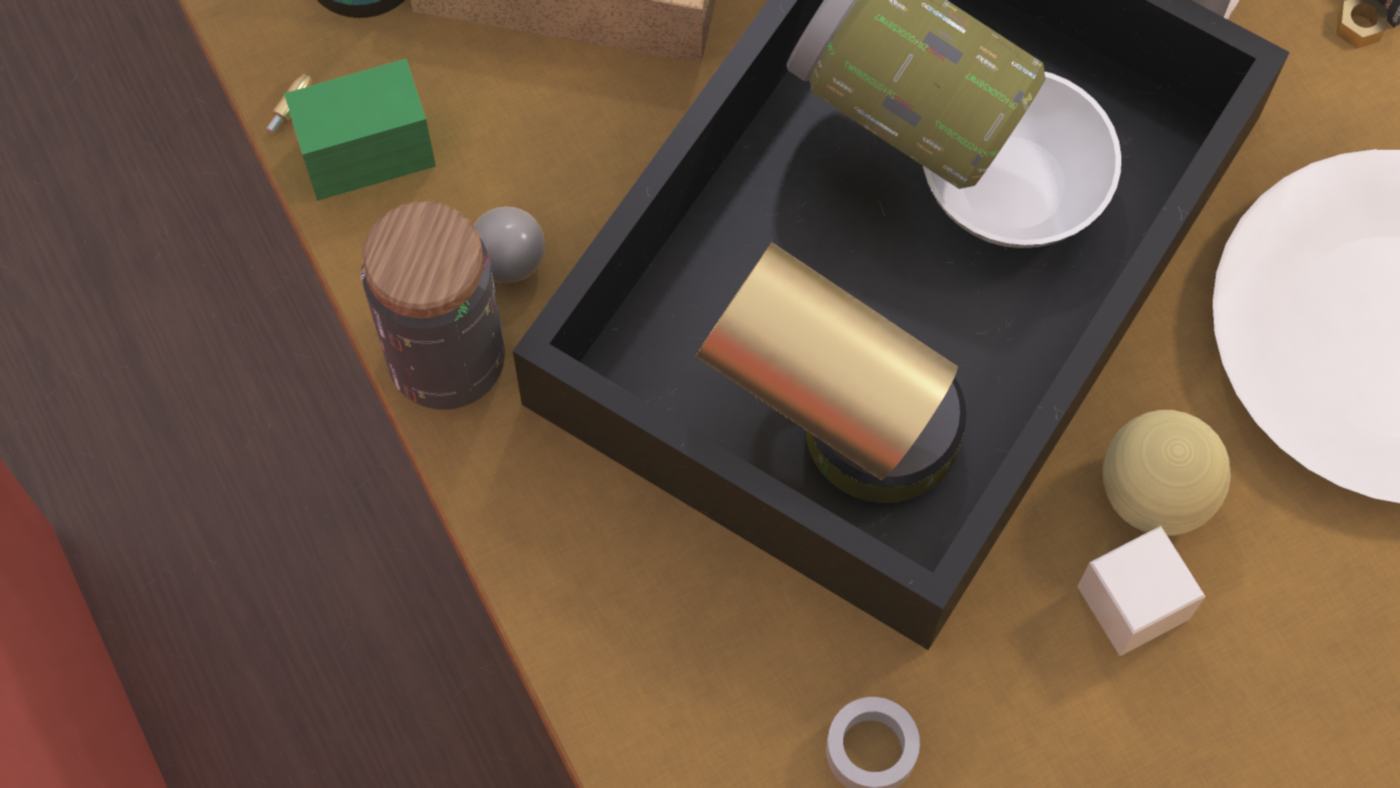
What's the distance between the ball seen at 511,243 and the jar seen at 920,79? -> They're about 0.8 ft apart.
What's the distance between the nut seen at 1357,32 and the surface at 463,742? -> They're about 3.2 ft apart.
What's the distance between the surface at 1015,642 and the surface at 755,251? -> They're about 0.9 ft apart.
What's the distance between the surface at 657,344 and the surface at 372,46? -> They're about 0.8 ft apart.
